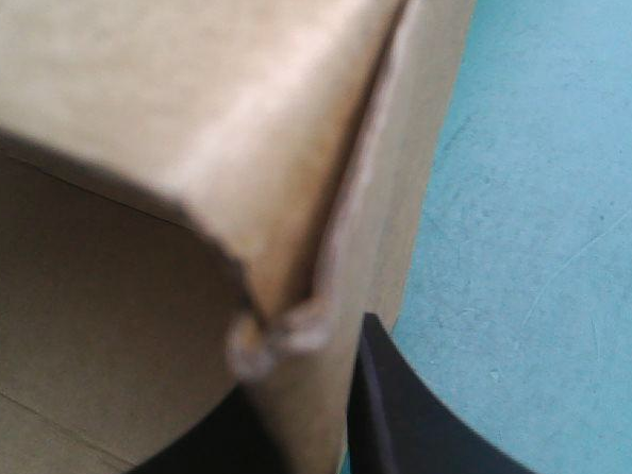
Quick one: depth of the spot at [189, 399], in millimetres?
229 mm.

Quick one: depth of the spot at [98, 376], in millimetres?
235 mm.

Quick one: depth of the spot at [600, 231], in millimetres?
248 mm.

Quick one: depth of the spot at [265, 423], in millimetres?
76 mm.

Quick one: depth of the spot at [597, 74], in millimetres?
284 mm.

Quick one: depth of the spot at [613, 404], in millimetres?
218 mm.

